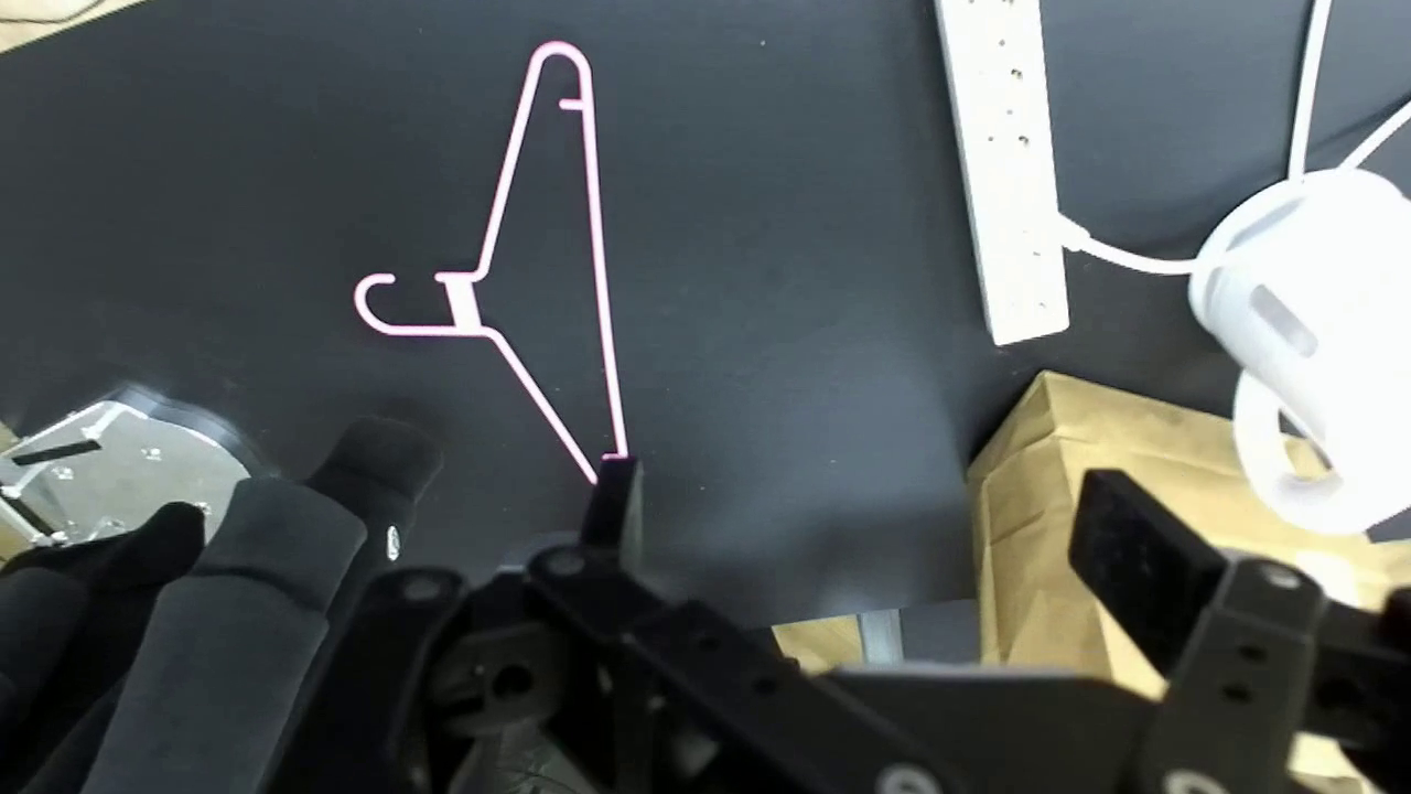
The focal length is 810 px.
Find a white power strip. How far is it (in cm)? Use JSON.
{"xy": [997, 139], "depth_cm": 51.1}
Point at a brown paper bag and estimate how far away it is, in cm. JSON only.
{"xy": [1080, 426], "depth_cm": 59.6}
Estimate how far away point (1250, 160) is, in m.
0.533
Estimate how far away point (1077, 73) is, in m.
0.505
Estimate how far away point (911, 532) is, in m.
0.768
